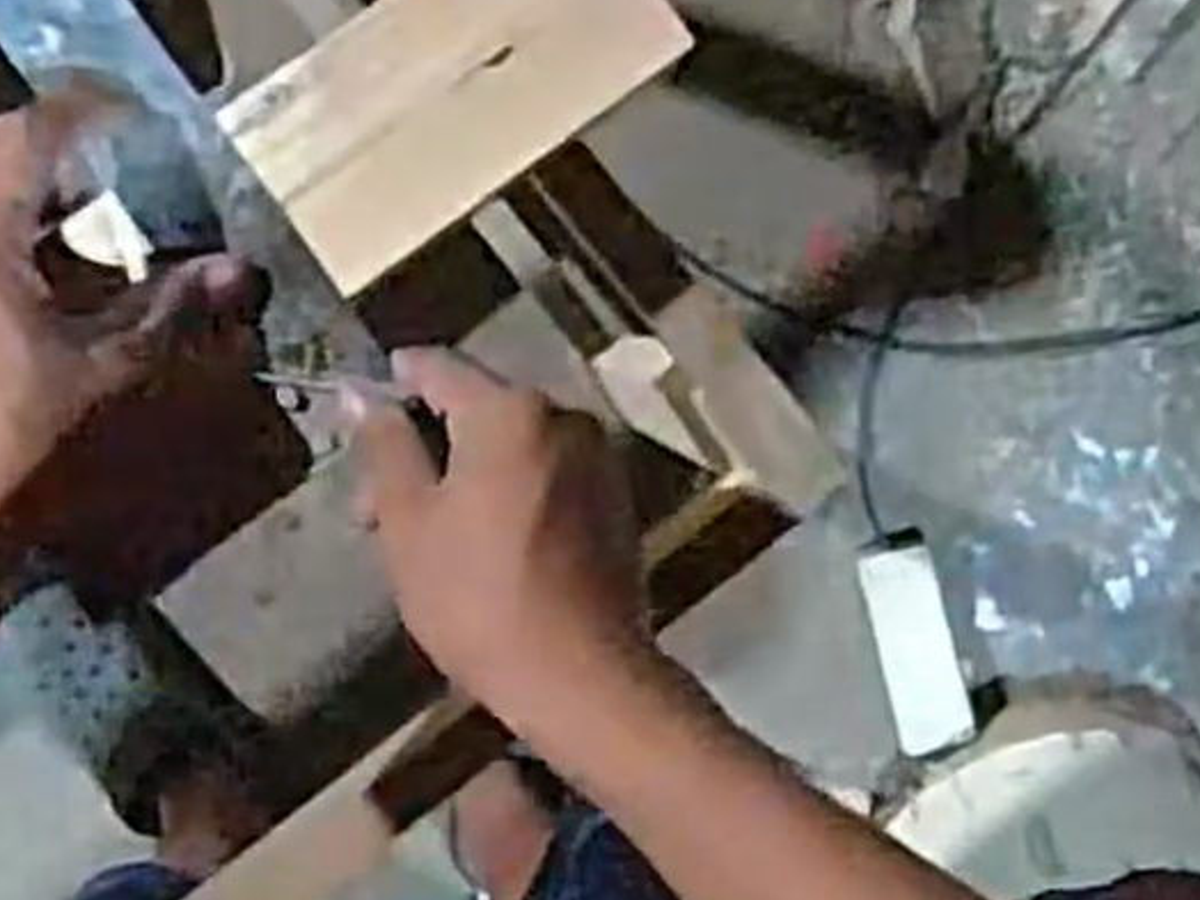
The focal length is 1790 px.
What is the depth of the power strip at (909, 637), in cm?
140.8
